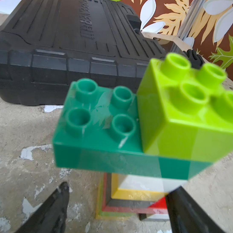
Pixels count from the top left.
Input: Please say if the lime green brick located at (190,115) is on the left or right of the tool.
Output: Right
